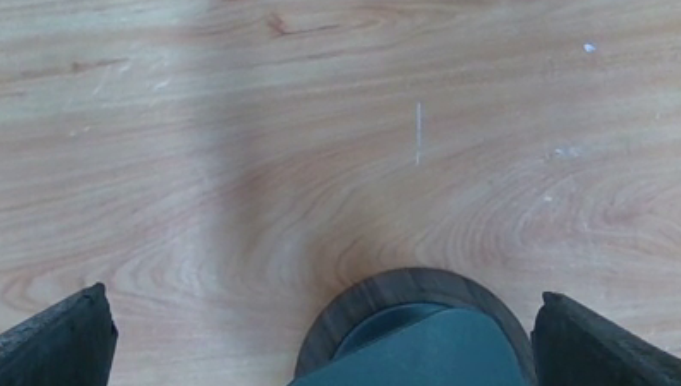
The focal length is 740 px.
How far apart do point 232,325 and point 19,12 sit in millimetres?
141

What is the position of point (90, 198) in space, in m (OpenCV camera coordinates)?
(-0.095, 0.002, 0.279)

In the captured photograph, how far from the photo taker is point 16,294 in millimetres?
281

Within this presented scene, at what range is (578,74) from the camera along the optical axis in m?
0.28

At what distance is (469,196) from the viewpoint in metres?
0.28

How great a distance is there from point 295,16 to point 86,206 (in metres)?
0.11

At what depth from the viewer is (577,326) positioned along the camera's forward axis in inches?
4.95

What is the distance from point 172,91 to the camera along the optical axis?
0.28m

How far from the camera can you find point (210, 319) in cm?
28.3

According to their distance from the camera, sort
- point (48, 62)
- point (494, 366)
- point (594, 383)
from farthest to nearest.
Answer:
point (48, 62) > point (494, 366) > point (594, 383)

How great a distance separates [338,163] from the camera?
0.920 feet

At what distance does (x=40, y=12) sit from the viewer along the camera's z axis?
275mm

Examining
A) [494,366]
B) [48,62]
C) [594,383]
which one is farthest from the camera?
[48,62]

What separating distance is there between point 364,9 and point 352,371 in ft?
0.46

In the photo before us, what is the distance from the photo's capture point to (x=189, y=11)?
0.28 m

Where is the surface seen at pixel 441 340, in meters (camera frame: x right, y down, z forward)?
(0.027, 0.040, 0.198)

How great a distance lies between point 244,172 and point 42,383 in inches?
6.90

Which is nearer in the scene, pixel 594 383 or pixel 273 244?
pixel 594 383

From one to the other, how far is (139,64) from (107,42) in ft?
0.05

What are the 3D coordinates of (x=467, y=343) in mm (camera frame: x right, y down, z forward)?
(34, 41, 199)

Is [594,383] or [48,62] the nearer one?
[594,383]

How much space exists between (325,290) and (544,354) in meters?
0.15
